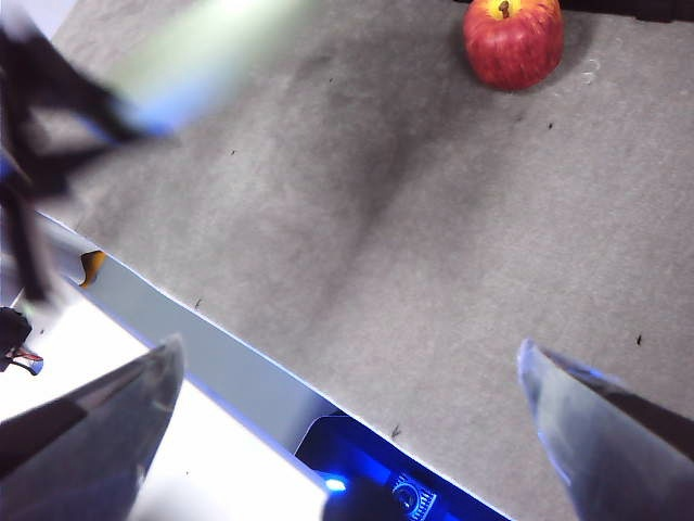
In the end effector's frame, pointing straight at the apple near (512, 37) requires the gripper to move up.
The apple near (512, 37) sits 0.286 m from the gripper's fingertips.
